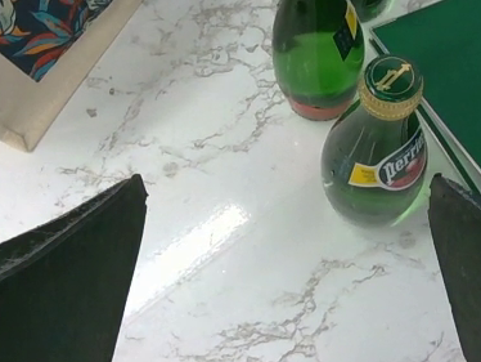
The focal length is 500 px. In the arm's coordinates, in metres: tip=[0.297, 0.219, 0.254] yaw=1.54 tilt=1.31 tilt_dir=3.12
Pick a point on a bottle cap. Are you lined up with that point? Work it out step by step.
Bottle cap: at (390, 89)
Spot straight below the gripper: (310, 292)
Gap right in the picture ≈ 0.041 m
Gap up in the picture ≈ 0.060 m
Picture right, in the arm's axes = (cos(yaw), sin(yaw)) = (cos(1.54), sin(1.54)) = (0.031, 1.000)
Picture up, in the arm's axes = (-sin(yaw), cos(yaw)) = (-1.000, 0.031)
Move = gap right × picture right + gap up × picture up = 0.041 × (0.031, 1.000) + 0.060 × (-1.000, 0.031) = (-0.059, 0.043) m
Goal = tip + move = (0.297, 0.219) + (-0.059, 0.043) = (0.238, 0.262) m
Length of the move = √((-0.059)² + 0.043²) = 0.073 m
Lined up (within 0.02 m)? 0.073 ≥ 0.02, so no
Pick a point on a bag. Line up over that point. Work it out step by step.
Bag: at (1, 17)
Spot straight below the gripper: (310, 292)
Gap right in the picture ≈ -0.222 m
Gap up in the picture ≈ 0.186 m
Picture right, in the arm's axes = (cos(yaw), sin(yaw)) = (cos(1.54), sin(1.54)) = (0.031, 1.000)
Picture up, in the arm's axes = (-sin(yaw), cos(yaw)) = (-1.000, 0.031)
Move = gap right × picture right + gap up × picture up = -0.222 × (0.031, 1.000) + 0.186 × (-1.000, 0.031) = (-0.193, -0.216) m
Goal = tip + move = (0.297, 0.219) + (-0.193, -0.216) = (0.104, 0.003) m
Length of the move = √((-0.193)² + (-0.216)²) = 0.290 m
Already lined up (within 0.02 m)? 0.290 ≥ 0.02, so no
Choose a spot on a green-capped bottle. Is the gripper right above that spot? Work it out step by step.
Green-capped bottle: at (318, 44)
Spot straight below the gripper: (310, 292)
Gap right in the picture ≈ 0.012 m
Gap up in the picture ≈ 0.134 m
Picture right, in the arm's axes = (cos(yaw), sin(yaw)) = (cos(1.54), sin(1.54)) = (0.031, 1.000)
Picture up, in the arm's axes = (-sin(yaw), cos(yaw)) = (-1.000, 0.031)
Move = gap right × picture right + gap up × picture up = 0.012 × (0.031, 1.000) + 0.134 × (-1.000, 0.031) = (-0.134, 0.016) m
Goal = tip + move = (0.297, 0.219) + (-0.134, 0.016) = (0.163, 0.235) m
Length of the move = √((-0.134)² + 0.016²) = 0.135 m
Lined up (within 0.02 m)? 0.135 ≥ 0.02, so no
